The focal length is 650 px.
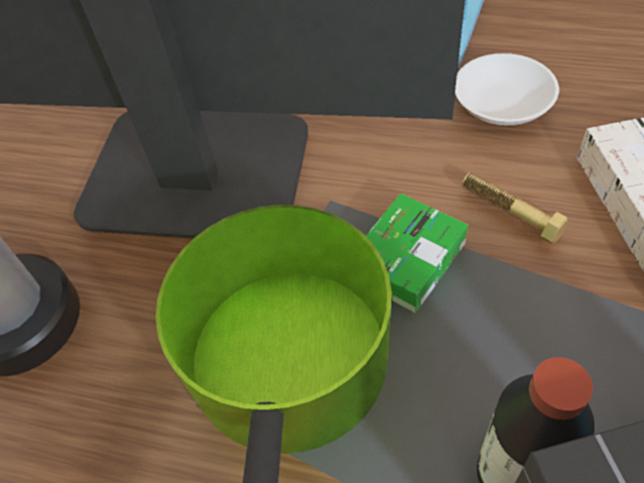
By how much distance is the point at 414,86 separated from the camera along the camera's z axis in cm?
53.8

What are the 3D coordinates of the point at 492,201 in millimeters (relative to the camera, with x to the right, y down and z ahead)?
(159, -38, 608)

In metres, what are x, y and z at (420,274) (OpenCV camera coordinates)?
(0.082, 0.028, 0.543)

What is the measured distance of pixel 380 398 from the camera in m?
0.513

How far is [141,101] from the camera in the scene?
55.9 cm

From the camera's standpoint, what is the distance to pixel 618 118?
0.672m

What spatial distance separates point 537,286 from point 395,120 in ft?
0.793

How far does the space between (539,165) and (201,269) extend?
1.143 feet

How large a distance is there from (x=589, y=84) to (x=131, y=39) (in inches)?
18.95

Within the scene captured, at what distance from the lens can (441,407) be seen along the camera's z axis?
0.505 meters

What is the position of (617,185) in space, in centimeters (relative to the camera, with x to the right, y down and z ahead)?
(26.1, -5.0, 57.6)

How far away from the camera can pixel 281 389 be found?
0.520 meters

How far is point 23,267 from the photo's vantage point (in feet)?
1.762

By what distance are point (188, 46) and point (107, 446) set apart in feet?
1.080

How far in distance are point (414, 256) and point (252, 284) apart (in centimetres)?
14.7

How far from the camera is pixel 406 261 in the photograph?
0.552 meters

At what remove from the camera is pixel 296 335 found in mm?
548
